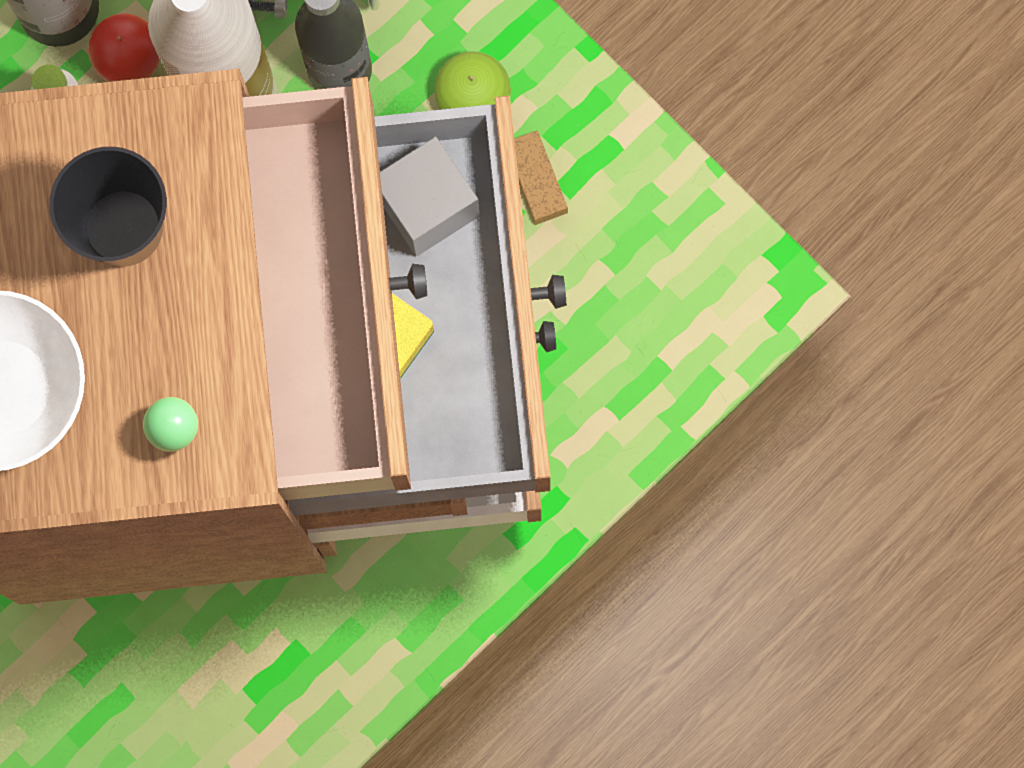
The spot at pixel (738, 558) or the bolt @ (270, 6), farther from camera? Use a full sentence.
As for the spot at pixel (738, 558) and the bolt @ (270, 6), the farther away is the spot at pixel (738, 558).
Based on this photo, what's the distance between the spot at pixel (547, 175) and the cup @ (109, 206)? (Unit: feet) Roughly is fine. Use a full sentence.
From the spot at pixel (547, 175) to the cup @ (109, 206) it is 2 ft.
Compute the norm of the vector from the box @ (538, 179) to the block @ (427, 196). (Unit: feet) Roughly is fine. Use a full sentence.
The estimated distance from the block @ (427, 196) to the box @ (538, 179) is 1 ft.
whether the block @ (427, 196) is farther from the viewer than the spot at pixel (386, 107)
no
Estimate the camera's range to the spot at pixel (547, 175). (Unit: feet) Roughly is fine. Use a full sentence.
The estimated depth of the spot at pixel (547, 175) from the camera is 9 ft.
Note to self: check how much farther the spot at pixel (940, 549) is from the camera than the cup @ (109, 206). (Unit: feet) Roughly is fine. Use a full sentence.
The spot at pixel (940, 549) is more remote from the camera than the cup @ (109, 206) by 4 ft.
